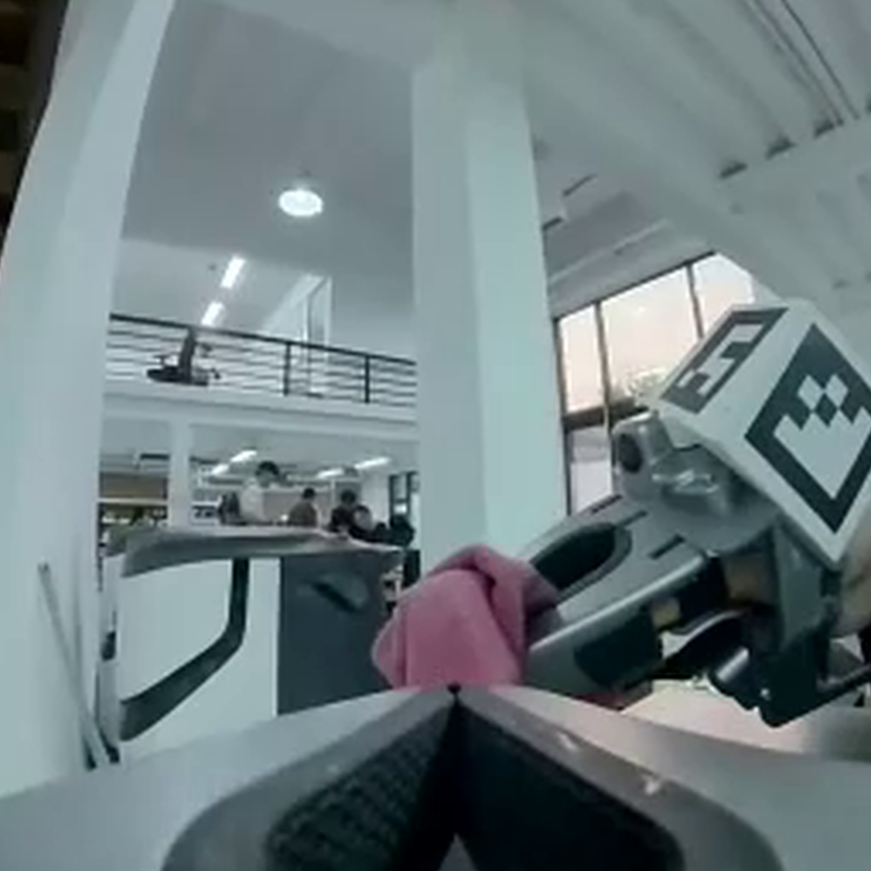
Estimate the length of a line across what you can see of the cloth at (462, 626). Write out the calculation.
Actual size ≈ 4.9 cm
Edge pixels: (398, 601), (528, 652)
Apparent size = sqrt((528 - 398)^2 + (652 - 601)^2) = 140 px
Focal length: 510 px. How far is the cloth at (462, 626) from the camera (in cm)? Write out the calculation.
Distance from the camera = focal length * actual size / apparent size = 510 * 4.9 / 140 = 17.9 cm
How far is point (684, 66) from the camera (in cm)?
158.6
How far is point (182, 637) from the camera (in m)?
1.088
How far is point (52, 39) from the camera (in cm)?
108.4
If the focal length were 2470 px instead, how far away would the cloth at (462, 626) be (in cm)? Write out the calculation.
Distance from the camera = focal length * actual size / apparent size = 2470 * 4.9 / 140 = 86.5 cm
